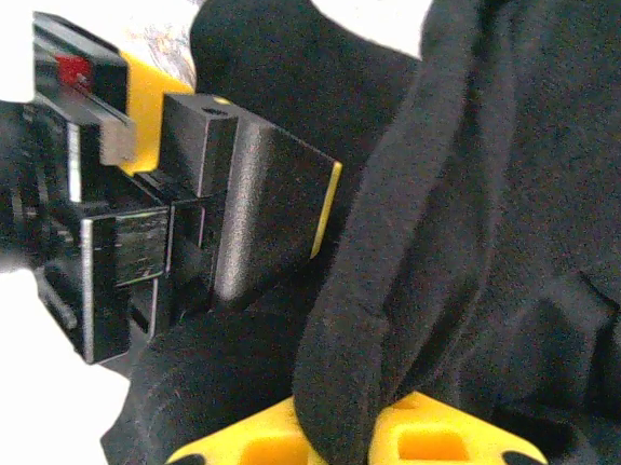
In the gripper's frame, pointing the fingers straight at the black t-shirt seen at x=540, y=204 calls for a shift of 4.0cm right and 4.2cm up.
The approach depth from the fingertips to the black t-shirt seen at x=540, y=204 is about 1.6cm.
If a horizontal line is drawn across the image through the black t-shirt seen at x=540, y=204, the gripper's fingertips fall below it.
